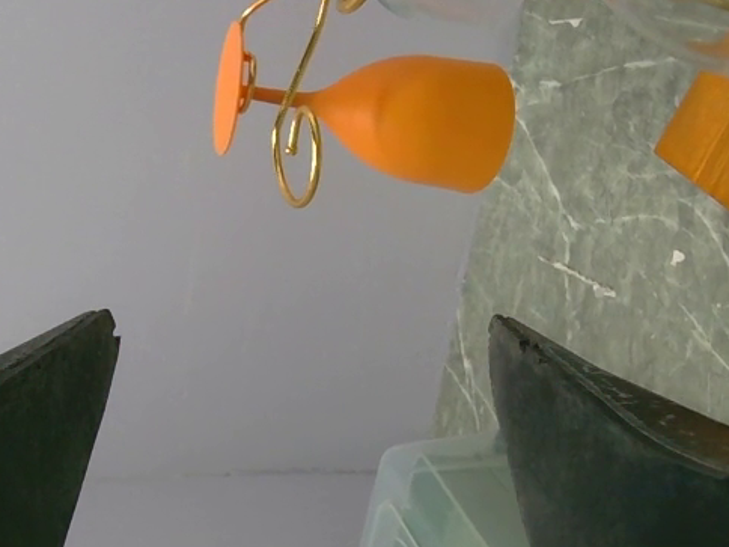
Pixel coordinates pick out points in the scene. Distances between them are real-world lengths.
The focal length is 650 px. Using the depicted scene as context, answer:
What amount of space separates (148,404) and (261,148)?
0.29 metres

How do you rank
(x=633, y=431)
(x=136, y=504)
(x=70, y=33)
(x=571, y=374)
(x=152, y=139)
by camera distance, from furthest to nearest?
(x=136, y=504), (x=152, y=139), (x=70, y=33), (x=571, y=374), (x=633, y=431)

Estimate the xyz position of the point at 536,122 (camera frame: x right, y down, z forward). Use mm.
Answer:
(171, -150, 653)

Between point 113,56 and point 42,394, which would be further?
point 113,56

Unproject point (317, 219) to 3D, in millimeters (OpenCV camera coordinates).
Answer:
(-51, -57, 682)

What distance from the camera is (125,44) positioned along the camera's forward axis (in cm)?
56.6

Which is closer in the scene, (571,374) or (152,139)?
(571,374)

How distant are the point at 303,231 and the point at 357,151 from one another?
0.969 ft

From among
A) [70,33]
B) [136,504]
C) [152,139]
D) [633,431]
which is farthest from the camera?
[136,504]

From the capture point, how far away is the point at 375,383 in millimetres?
770

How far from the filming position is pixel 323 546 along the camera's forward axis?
653mm

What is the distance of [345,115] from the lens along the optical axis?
382 mm

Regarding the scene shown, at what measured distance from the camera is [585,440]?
9.6 cm

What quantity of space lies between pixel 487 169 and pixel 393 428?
0.47 metres

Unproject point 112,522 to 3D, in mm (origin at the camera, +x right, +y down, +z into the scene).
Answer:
(-243, 239, 618)

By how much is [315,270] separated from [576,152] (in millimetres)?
285

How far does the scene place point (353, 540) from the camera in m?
0.67

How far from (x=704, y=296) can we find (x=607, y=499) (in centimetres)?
43.4

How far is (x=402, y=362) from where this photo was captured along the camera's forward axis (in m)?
0.77

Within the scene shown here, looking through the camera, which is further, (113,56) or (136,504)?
(136,504)

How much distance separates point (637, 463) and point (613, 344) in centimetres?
49.5

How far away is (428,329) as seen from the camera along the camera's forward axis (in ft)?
2.53

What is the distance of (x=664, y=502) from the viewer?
0.07 meters
